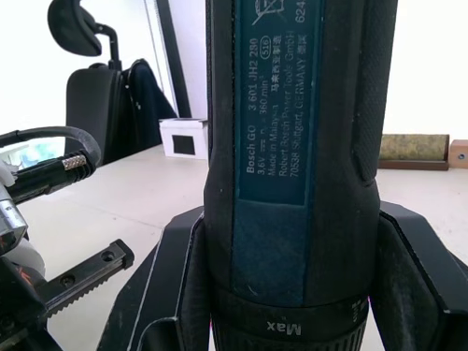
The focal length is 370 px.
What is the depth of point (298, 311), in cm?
7.3
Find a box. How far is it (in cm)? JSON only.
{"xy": [183, 134], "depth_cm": 76.7}
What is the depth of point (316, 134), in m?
0.063
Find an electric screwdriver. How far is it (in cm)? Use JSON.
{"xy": [300, 49], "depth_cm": 6.0}
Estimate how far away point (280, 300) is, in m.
0.073
